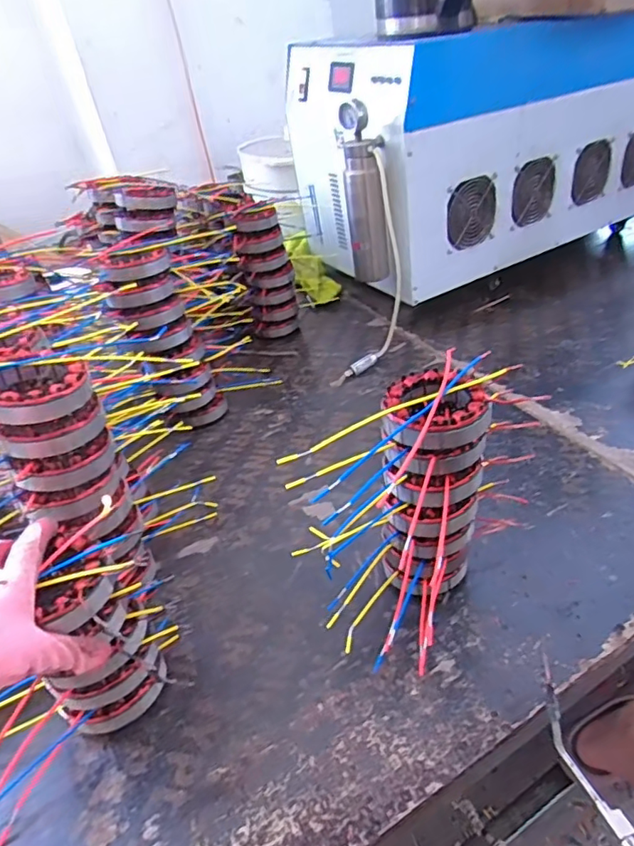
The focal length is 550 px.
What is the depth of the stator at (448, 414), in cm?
45.3
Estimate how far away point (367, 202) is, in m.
0.865
